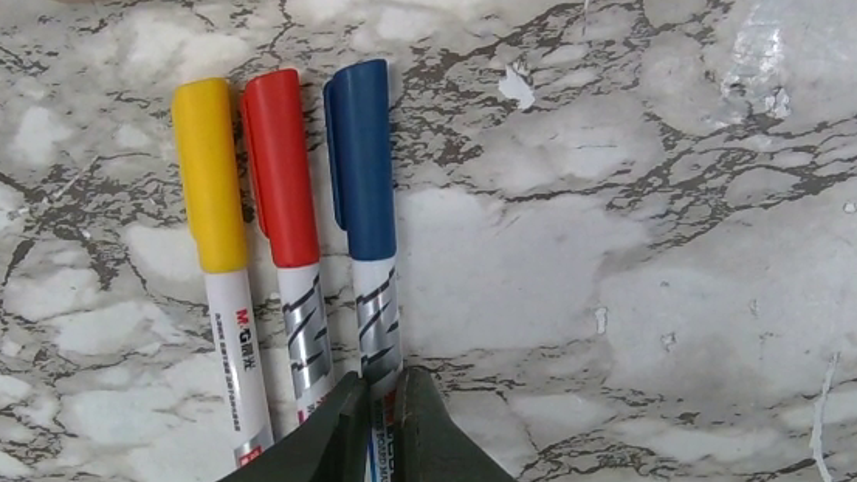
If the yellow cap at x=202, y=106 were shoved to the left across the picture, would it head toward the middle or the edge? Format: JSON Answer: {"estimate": "the edge"}
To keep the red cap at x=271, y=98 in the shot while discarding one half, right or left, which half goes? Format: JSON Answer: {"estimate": "right"}
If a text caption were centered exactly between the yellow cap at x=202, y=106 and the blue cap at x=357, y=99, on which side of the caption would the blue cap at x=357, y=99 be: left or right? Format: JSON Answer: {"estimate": "right"}
